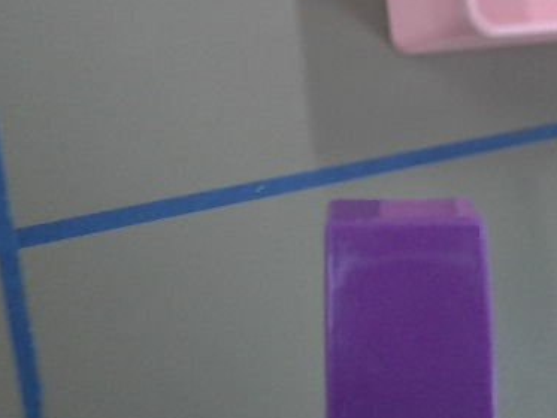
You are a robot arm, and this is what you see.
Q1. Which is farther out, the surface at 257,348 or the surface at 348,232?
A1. The surface at 257,348.

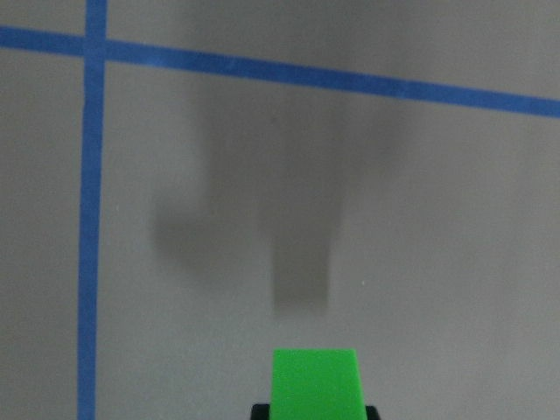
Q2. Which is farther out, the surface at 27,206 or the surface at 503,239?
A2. The surface at 503,239.

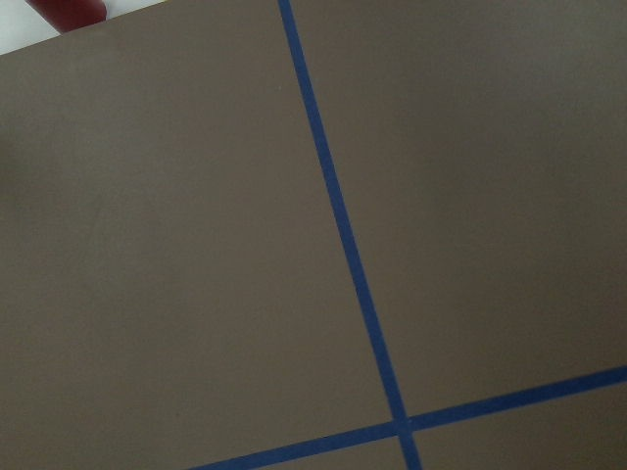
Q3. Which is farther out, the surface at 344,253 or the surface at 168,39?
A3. The surface at 168,39.

